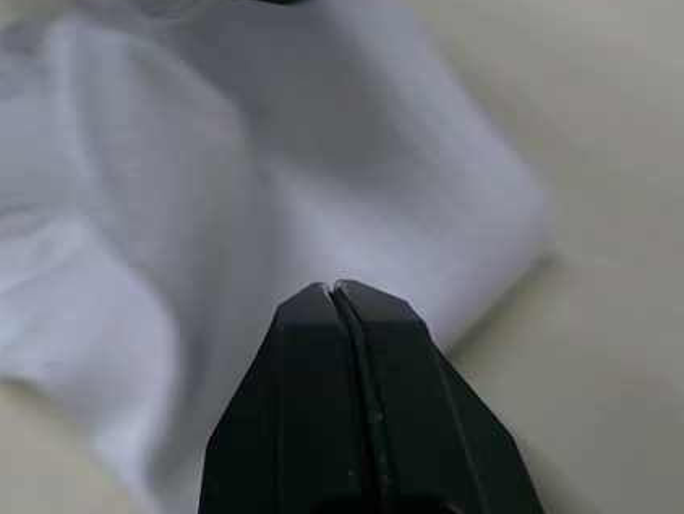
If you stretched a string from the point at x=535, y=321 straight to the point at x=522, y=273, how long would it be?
0.9cm
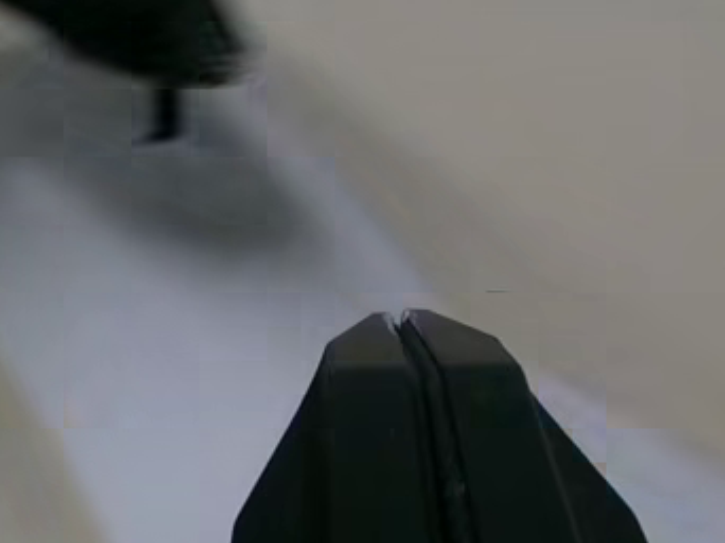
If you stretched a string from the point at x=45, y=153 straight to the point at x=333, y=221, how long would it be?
8.2cm
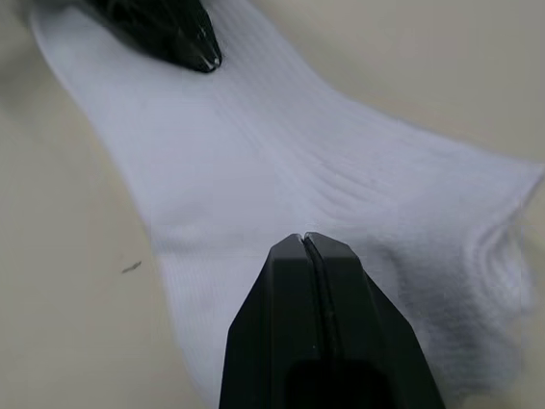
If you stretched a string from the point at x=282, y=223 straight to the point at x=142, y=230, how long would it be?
4.6cm
